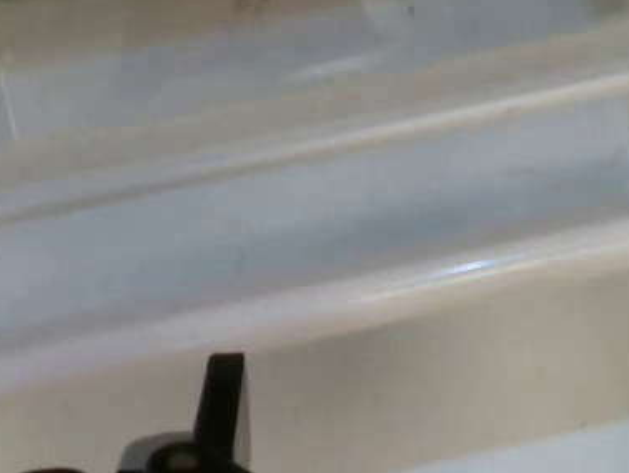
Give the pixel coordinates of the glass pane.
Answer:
(248, 92)

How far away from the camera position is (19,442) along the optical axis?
1.179ft

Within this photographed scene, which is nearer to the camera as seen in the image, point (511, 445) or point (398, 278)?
point (398, 278)

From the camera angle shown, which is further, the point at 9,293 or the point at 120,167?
the point at 9,293

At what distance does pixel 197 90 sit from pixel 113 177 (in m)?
0.213

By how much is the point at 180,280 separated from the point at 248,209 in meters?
0.041

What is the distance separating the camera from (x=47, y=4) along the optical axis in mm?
469

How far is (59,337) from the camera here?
26.5cm

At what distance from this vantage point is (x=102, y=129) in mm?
431

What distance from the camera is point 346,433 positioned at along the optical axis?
35.7cm

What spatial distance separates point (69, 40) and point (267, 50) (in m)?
0.092

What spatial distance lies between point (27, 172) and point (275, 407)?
0.512 feet

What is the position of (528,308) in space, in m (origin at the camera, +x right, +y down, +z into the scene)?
(0.079, 0.027, 0.379)

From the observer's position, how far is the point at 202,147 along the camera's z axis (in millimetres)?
237

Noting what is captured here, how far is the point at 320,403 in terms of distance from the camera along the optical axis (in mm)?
363

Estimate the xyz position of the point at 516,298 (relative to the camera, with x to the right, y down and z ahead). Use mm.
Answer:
(76, 23, 382)

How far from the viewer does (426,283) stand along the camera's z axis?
0.872 ft

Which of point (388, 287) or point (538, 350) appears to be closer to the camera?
point (388, 287)
